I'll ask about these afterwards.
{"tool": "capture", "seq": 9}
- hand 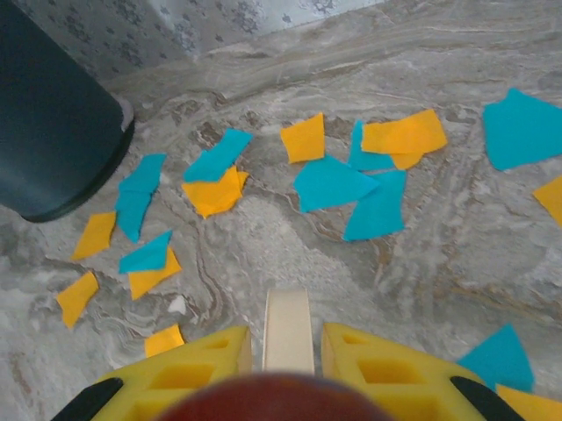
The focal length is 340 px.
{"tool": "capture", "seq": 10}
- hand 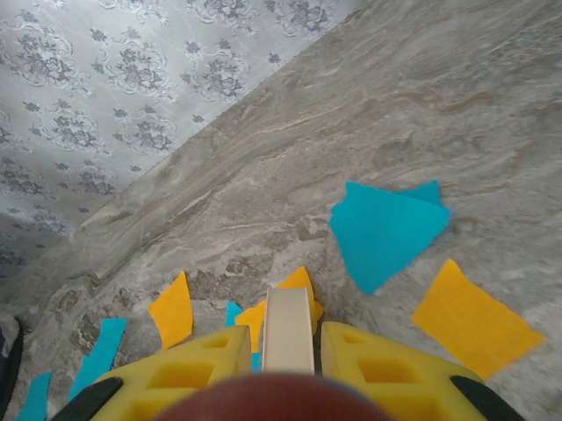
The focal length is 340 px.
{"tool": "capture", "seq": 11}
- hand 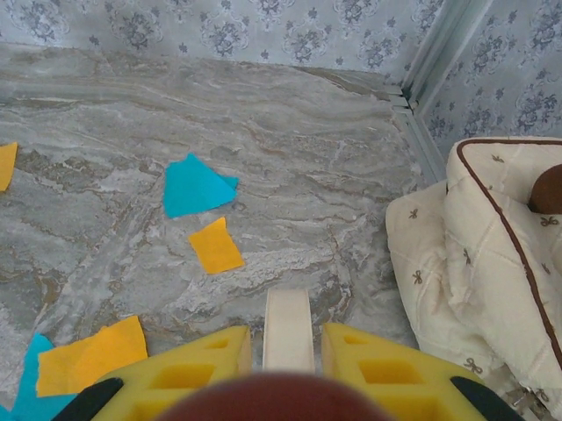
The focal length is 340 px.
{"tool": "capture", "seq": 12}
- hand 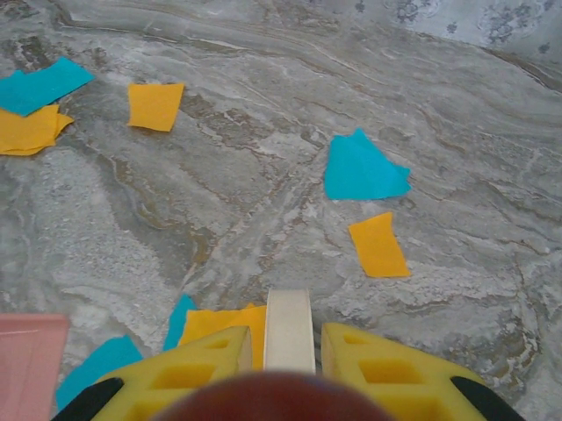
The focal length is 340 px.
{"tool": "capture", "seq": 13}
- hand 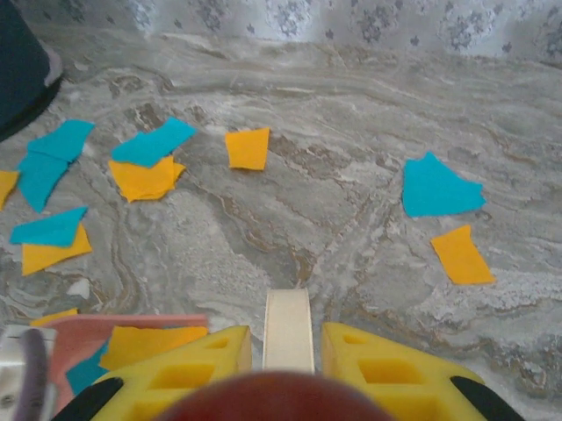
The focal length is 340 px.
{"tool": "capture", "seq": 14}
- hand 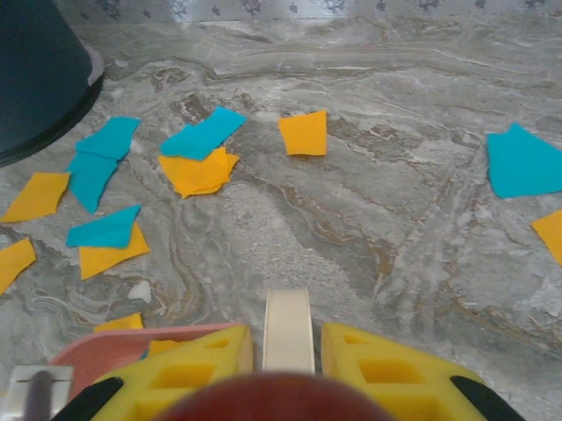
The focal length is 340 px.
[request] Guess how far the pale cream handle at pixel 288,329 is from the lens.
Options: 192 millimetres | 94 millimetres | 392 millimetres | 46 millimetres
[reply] 94 millimetres
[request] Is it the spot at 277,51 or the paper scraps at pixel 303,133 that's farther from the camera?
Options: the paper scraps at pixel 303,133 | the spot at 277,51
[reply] the spot at 277,51
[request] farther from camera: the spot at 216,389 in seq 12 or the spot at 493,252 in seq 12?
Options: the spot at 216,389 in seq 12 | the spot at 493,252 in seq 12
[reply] the spot at 493,252 in seq 12
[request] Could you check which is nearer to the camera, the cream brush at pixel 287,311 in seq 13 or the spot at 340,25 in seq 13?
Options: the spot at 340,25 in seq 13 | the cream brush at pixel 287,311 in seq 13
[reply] the cream brush at pixel 287,311 in seq 13
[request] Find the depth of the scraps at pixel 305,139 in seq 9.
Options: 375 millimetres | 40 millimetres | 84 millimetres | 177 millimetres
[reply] 375 millimetres
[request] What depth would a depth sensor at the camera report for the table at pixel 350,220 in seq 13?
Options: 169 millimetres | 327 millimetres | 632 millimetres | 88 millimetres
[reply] 327 millimetres
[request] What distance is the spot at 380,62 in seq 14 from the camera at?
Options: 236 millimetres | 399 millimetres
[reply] 399 millimetres
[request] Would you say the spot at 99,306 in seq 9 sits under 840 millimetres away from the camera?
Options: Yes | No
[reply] Yes
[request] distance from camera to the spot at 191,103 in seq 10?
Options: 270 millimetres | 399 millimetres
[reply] 399 millimetres
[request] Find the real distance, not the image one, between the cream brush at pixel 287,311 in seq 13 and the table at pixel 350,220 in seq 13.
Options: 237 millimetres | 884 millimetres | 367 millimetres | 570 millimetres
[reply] 237 millimetres
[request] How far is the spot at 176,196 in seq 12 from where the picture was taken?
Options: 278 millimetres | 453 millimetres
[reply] 278 millimetres
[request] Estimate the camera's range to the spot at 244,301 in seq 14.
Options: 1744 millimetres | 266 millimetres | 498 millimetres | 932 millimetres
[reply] 266 millimetres
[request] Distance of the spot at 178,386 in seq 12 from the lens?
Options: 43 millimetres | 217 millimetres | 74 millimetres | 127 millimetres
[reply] 74 millimetres
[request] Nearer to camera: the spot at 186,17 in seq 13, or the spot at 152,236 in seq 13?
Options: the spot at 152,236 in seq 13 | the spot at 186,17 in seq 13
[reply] the spot at 152,236 in seq 13
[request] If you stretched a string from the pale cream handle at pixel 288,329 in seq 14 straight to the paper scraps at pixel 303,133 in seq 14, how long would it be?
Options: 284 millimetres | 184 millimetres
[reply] 284 millimetres
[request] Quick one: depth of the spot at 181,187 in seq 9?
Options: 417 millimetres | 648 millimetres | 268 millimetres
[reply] 417 millimetres
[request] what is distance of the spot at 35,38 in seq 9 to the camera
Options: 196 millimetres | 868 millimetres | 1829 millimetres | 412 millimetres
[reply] 412 millimetres
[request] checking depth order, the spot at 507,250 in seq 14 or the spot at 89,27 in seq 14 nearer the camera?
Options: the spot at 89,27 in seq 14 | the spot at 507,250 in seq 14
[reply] the spot at 507,250 in seq 14
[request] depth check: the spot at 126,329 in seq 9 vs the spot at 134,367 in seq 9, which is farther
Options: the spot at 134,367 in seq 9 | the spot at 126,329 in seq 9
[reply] the spot at 126,329 in seq 9
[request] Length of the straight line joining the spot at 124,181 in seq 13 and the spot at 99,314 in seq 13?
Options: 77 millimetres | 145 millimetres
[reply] 145 millimetres
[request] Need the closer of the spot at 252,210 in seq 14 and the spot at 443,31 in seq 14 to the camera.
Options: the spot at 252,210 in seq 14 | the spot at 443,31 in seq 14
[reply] the spot at 252,210 in seq 14
